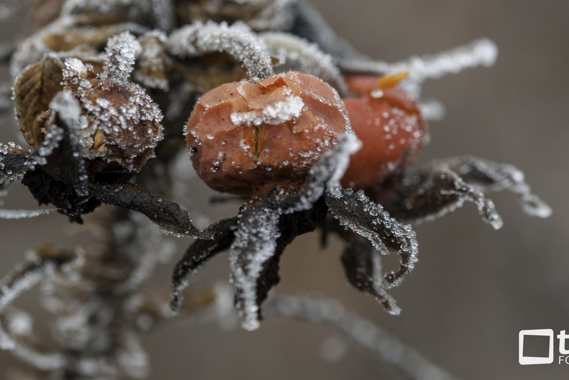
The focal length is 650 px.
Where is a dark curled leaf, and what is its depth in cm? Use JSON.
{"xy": [252, 256], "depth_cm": 7.5}
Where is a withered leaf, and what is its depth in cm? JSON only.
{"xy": [36, 96], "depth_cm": 8.9}
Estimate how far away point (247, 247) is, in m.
0.075
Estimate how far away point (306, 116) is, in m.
0.078
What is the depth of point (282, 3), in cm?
11.1
